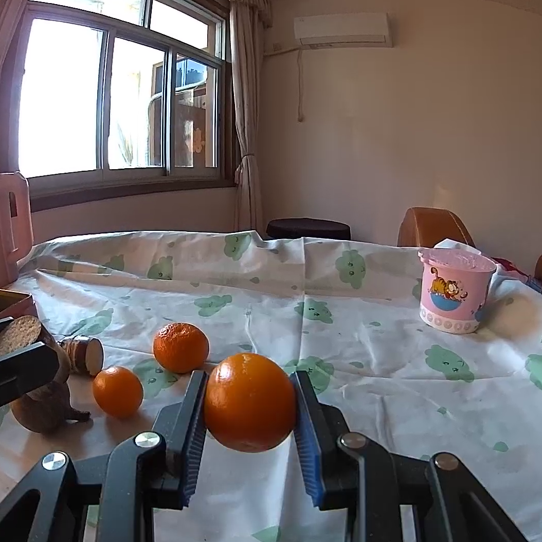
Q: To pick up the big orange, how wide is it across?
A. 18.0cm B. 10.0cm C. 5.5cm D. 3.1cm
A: D
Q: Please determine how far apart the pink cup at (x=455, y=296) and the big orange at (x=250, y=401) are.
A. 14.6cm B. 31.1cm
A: B
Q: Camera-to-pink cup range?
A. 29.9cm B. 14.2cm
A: A
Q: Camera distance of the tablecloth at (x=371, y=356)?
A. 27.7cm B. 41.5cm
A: A
